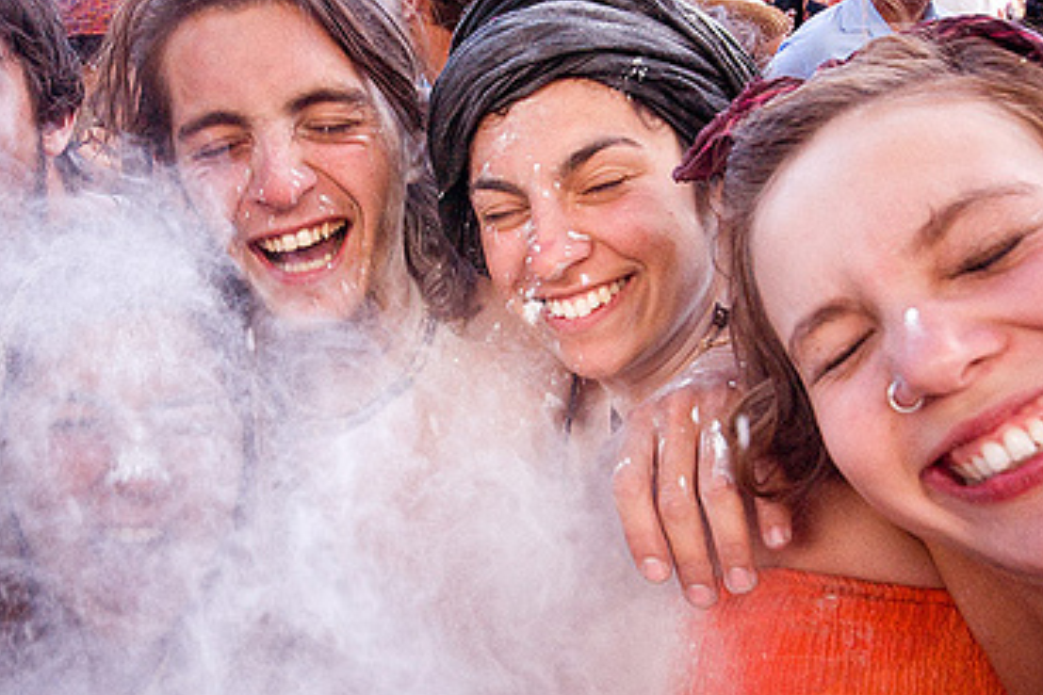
Tell me the distance between the camera and the black head wrap. In cm, please.
I'd estimate 92.0cm.
What depth does the camera see the surface at (32, 244) at (cm)?
Maybe 88.7cm.
What's the distance between the black head wrap seen at (572, 49) and the surface at (484, 563) (cm)?
Approximately 35.2cm.
Tell me how far into the scene the surface at (484, 563) sits, measured from the camera. In cm, please.
I'd say 95.5cm.
